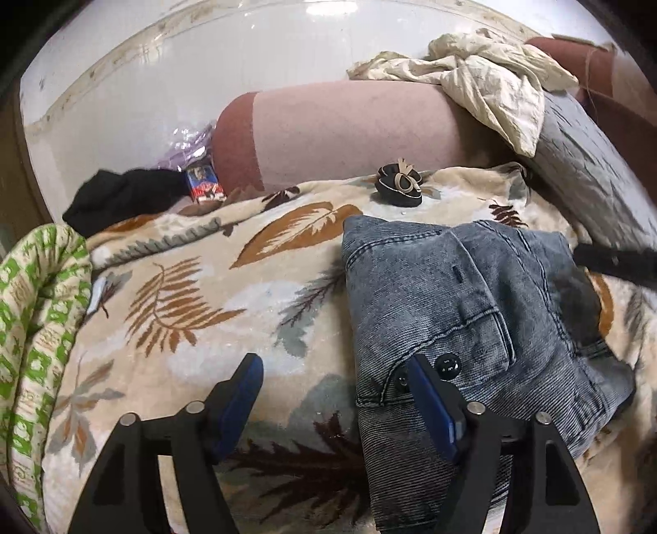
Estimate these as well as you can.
which one closer to camera, the spot at pixel (231, 185) or the spot at pixel (342, 394)? -> spot at pixel (342, 394)
which one closer to camera, the spot at pixel (187, 253) or the spot at pixel (364, 260)? -> spot at pixel (364, 260)
which one closer to camera, the spot at pixel (182, 419) or the spot at pixel (423, 341)? -> spot at pixel (182, 419)
Range to the spot at pixel (283, 123) (cm)? Digits only. -> 36.4
